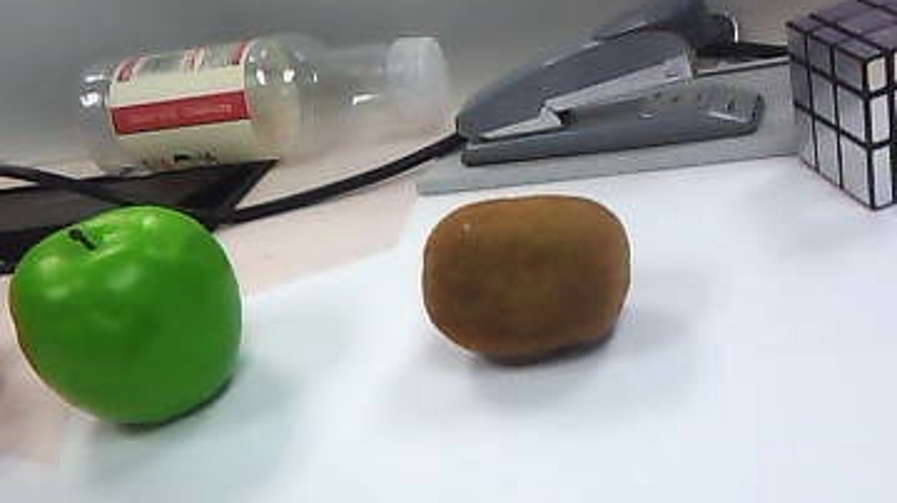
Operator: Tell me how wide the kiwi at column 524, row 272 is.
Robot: 6.7 centimetres.
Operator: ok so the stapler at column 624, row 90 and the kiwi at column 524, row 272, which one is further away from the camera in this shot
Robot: The stapler.
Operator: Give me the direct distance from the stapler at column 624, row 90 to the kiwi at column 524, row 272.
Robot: 17.0 centimetres.
